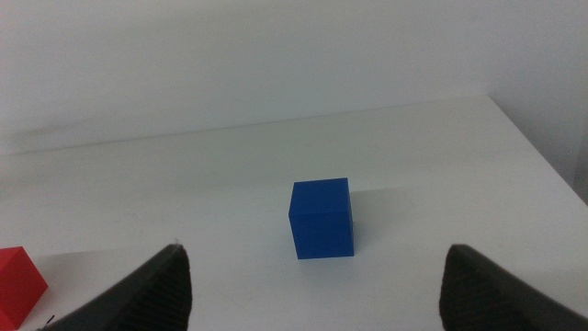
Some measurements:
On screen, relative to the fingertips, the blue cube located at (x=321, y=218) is higher.
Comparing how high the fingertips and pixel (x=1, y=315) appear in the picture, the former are higher.
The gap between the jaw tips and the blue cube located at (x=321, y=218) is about 0.218 meters.
